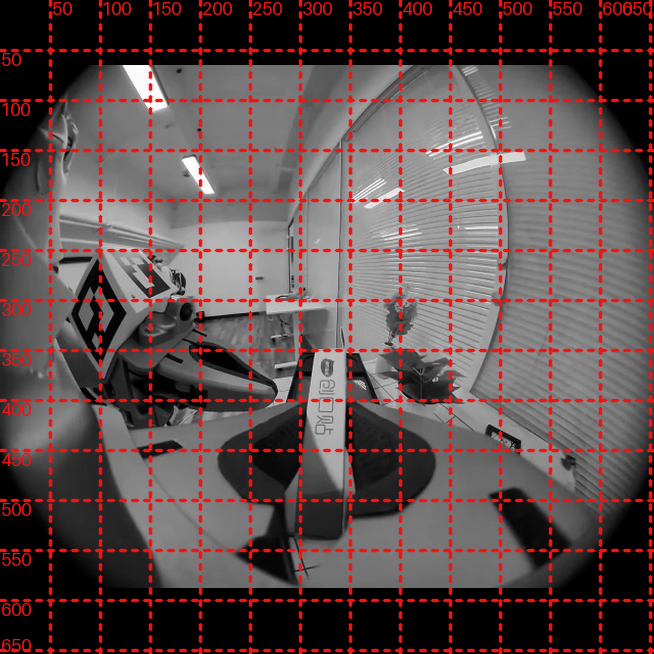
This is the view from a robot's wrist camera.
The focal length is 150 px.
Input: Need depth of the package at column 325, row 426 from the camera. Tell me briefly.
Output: The depth is 0.08 m.
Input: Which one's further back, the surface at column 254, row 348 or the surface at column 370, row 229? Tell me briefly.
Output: The surface at column 254, row 348 is farther.
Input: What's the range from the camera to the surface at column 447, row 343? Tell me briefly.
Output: Approximately 0.50 m.
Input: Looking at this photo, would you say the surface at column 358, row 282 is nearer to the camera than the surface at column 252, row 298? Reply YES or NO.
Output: YES
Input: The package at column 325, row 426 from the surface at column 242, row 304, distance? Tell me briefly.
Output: They're about 4.46 m apart.
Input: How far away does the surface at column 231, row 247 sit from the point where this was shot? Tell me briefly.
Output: Close to 3.39 m.
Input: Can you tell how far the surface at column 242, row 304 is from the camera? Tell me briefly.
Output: It's about 3.84 m away.
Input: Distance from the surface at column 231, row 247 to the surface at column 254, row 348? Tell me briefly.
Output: Around 2.93 m, point to point.
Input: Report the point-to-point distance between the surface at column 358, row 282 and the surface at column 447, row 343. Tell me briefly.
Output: Around 0.71 m, point to point.
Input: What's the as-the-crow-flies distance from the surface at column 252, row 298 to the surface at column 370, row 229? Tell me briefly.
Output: It comes to 3.80 m.
